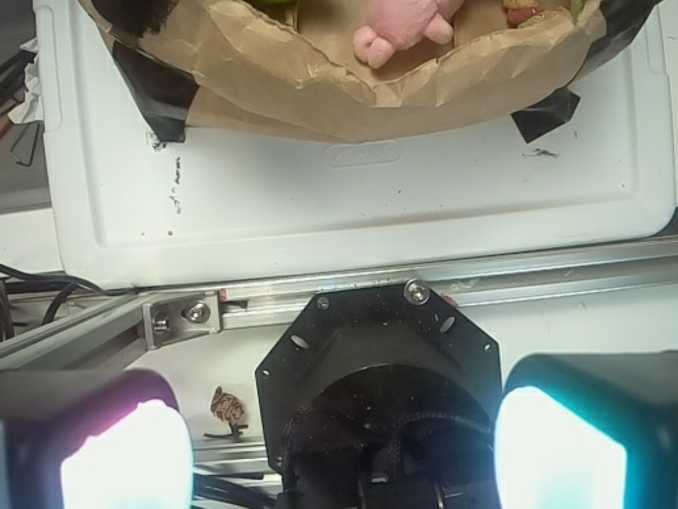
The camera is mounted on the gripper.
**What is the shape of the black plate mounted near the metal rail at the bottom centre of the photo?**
The black plate has an angular, polygonal outline with cut corners.

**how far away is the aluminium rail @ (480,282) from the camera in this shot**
About 11.8 in.

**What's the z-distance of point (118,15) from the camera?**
About 6.2 in.

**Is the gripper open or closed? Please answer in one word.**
Open

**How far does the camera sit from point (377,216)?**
About 11.5 in.

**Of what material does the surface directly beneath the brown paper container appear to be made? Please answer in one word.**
Plastic

